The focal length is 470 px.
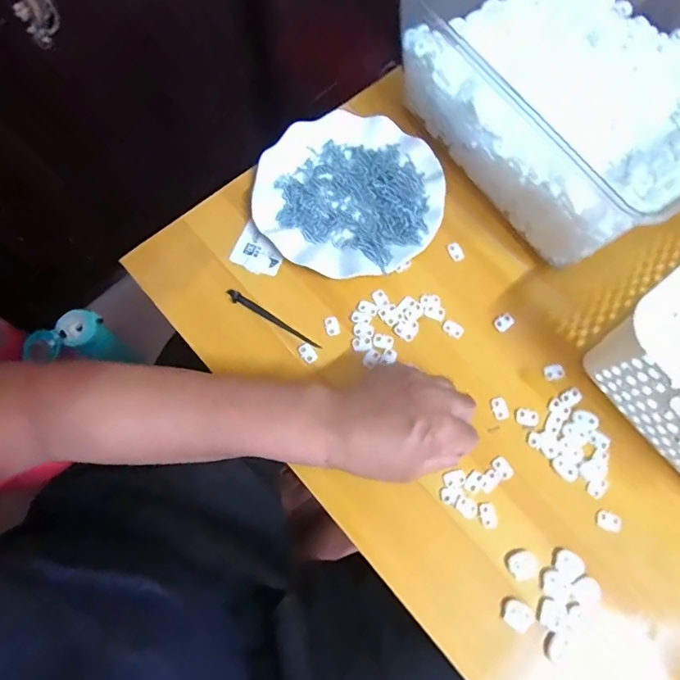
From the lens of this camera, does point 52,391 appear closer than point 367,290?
Yes

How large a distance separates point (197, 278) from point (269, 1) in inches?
22.23

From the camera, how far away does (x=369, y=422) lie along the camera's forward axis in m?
0.338

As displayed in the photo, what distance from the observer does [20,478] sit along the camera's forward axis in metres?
0.439

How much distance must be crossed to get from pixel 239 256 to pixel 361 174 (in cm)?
15.1

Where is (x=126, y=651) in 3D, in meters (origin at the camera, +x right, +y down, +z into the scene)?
(-0.134, 0.196, 0.296)

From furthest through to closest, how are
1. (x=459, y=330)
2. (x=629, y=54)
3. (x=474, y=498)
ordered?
1. (x=629, y=54)
2. (x=459, y=330)
3. (x=474, y=498)

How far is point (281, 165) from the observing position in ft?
1.575

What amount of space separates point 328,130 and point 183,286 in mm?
220

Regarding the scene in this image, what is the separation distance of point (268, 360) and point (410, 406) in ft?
0.485

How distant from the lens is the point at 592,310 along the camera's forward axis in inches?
17.92

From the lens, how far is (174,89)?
2.536ft

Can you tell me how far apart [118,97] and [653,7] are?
2.938 ft

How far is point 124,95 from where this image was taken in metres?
0.726

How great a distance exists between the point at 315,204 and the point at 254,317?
5.24 inches

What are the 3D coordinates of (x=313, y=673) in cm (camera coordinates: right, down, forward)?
(-2.4, 30.0, 42.2)

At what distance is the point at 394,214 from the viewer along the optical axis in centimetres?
46.5

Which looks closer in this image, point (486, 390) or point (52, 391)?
point (52, 391)

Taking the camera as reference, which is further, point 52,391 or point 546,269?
point 546,269

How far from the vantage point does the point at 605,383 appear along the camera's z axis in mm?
409

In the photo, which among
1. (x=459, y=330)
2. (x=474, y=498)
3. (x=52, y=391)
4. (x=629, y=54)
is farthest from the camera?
(x=629, y=54)

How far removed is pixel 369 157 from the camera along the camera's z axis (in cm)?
48.7

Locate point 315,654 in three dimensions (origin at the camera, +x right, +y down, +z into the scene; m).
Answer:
(-0.022, 0.290, 0.433)
